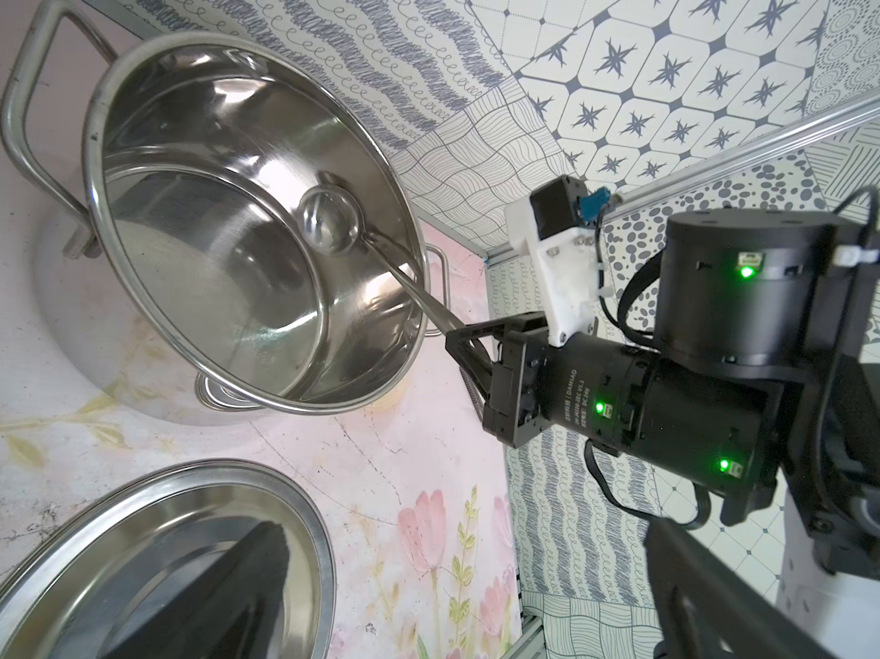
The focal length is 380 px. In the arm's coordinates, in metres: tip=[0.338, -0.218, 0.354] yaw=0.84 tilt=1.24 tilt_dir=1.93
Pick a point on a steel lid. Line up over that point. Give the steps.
Steel lid: at (111, 568)
Going straight down, the gripper lands at: (86, 553)
Error right in the image ≈ 0.017 m
Error up in the image ≈ -0.009 m
Image right, in the arm's axes = (cos(yaw), sin(yaw)) = (cos(0.84), sin(0.84)) = (0.667, 0.745)
Image up, in the arm's axes = (-sin(yaw), cos(yaw)) = (-0.745, 0.667)
Move = error right × image right + error up × image up = 0.017 × (0.667, 0.745) + (-0.009) × (-0.745, 0.667) = (0.018, 0.007) m
New position = tip + move = (0.338, -0.218) + (0.018, 0.007) = (0.356, -0.211) m
Length of the move = √(0.018² + 0.007²) = 0.019 m
Lined up to begin with (within 0.02 m)? 0.019 < 0.02, so yes
